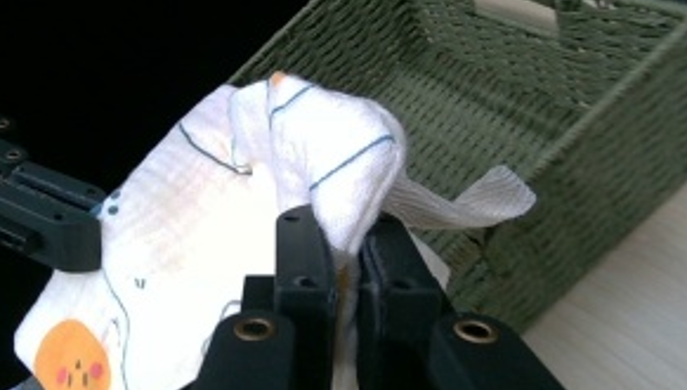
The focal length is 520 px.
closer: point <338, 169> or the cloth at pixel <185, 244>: Point <338, 169>
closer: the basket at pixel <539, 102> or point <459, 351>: Point <459, 351>
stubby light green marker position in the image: Not in this picture
